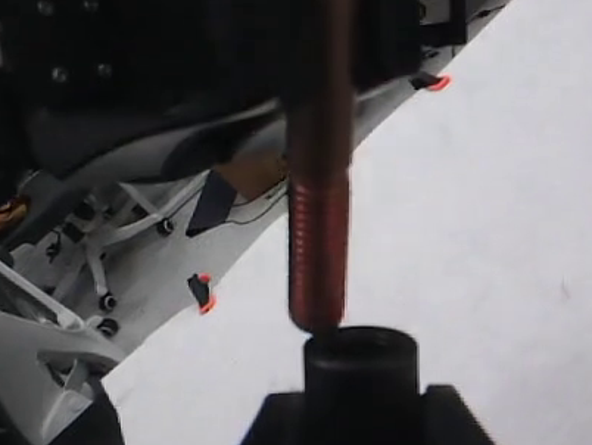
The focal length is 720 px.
1. Distance of point (105, 296) from the lens? Tell me briefly.
The depth of point (105, 296) is 270.8 cm.
2. Quick one: point (87, 352) nearer the lens than point (442, 134)?
No
3. What's the depth of point (177, 301) in this frame? Tell me briefly.
Point (177, 301) lies at roughly 237.6 cm from the camera.
4. Find the real distance, not the image one, between point (583, 249) and point (569, 33). Tell me briefly.
A straight line from point (583, 249) to point (569, 33) would be 25.6 cm long.
5. Not the pixel distance, the real one: how far is point (442, 134) from point (177, 301)? Tell me briefly.
Taking depth into account, point (442, 134) and point (177, 301) are 185.5 cm apart.
6. Can you tell how far point (583, 249) is from the camera? Tell me briefly.
Point (583, 249) lies at roughly 42.9 cm from the camera.
